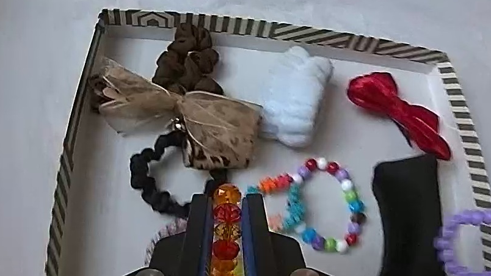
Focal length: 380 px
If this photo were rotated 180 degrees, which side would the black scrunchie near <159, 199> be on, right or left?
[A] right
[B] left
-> A
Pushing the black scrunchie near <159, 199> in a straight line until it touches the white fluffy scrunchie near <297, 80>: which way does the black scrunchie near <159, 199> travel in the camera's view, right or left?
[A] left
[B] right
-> B
